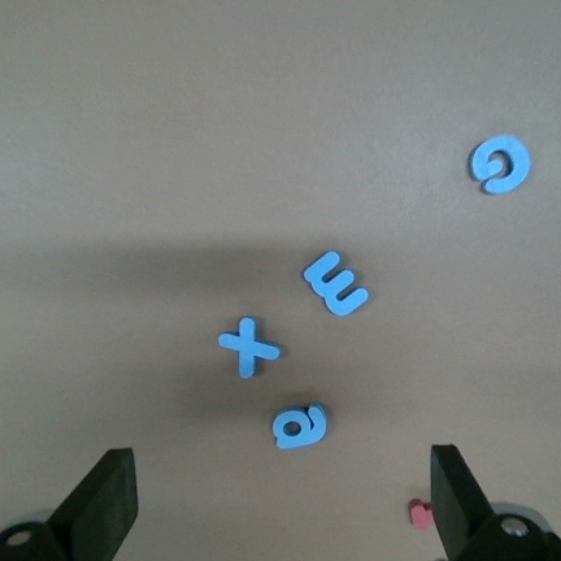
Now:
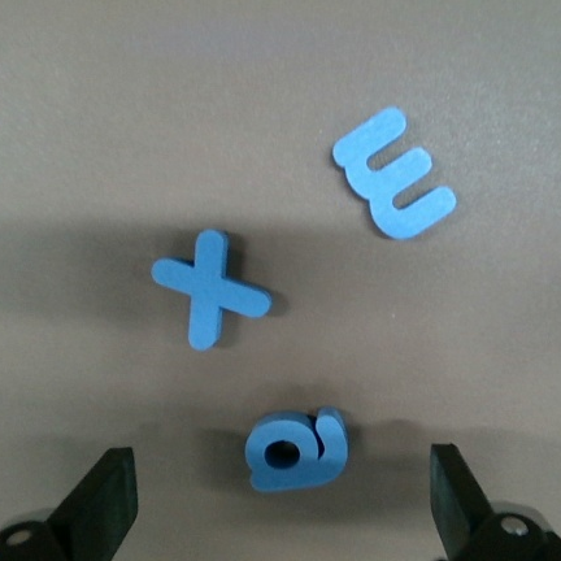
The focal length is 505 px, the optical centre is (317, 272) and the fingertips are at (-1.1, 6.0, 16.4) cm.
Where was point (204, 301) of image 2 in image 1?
[246, 353]
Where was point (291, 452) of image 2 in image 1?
[296, 427]
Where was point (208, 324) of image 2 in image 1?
[248, 364]
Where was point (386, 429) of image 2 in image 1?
[346, 411]
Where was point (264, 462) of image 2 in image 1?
[283, 433]
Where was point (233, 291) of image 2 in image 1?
[260, 347]
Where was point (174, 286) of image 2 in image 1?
[230, 347]
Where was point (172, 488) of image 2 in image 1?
[234, 446]
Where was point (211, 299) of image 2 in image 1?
[249, 352]
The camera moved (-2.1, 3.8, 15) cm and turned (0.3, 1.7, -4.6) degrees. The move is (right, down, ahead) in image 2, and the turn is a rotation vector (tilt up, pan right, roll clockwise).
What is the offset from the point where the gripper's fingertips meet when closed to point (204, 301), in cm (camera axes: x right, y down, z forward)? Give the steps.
Match in image 1: (246, 353)
Lens distortion: small
With the camera's turn undone = (246, 353) rotated by (-0.3, -1.7, 4.6) degrees = (224, 350)
Shift in y = 350 - 301 = 49 px
Pixels from centre = 350 - 272 = 78 px
Depth = (focal length * move down - pixels from centre * move ahead) / shift = (505 * 3.8 - 78 * 15) / 49 = (1919 - 1170) / 49 = 749 / 49 = 15.3 cm
Right of the camera = (x - centre x) * depth / focal length = (204 - 317) * 15.3 / 505 = -3.4 cm
Down from the camera = (y - centre y) * depth / focal length = (301 - 272) * 15.3 / 505 = 0.9 cm
From the fingertips = (right, down, depth) - fingertips = (-3.4, 0.9, 15.3) - (-1.1, 6.0, 16.4) = (-2.3, -5.1, -1.1) cm
Between the fingers? no
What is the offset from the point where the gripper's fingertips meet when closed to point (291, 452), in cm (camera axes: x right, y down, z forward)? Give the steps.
Match in image 1: (296, 427)
Lens distortion: small
With the camera's turn undone = (296, 427) rotated by (-0.3, -1.7, 4.6) degrees = (268, 427)
Shift in y = 427 - 452 = -25 px
Pixels from centre = 427 - 272 = 155 px
Depth = (focal length * move down - pixels from centre * move ahead) / shift = (505 * 3.8 - 155 * 15) / (-25) = (1919 - 2325) / (-25) = -406 / (-25) = 16.2 cm
Right of the camera = (x - centre x) * depth / focal length = (291 - 317) * 16.2 / 505 = -0.8 cm
Down from the camera = (y - centre y) * depth / focal length = (452 - 272) * 16.2 / 505 = 5.8 cm
From the fingertips = (right, down, depth) - fingertips = (-0.8, 5.8, 16.2) - (-1.1, 6.0, 16.4) = (0.3, -0.2, -0.2) cm
Between the fingers? yes
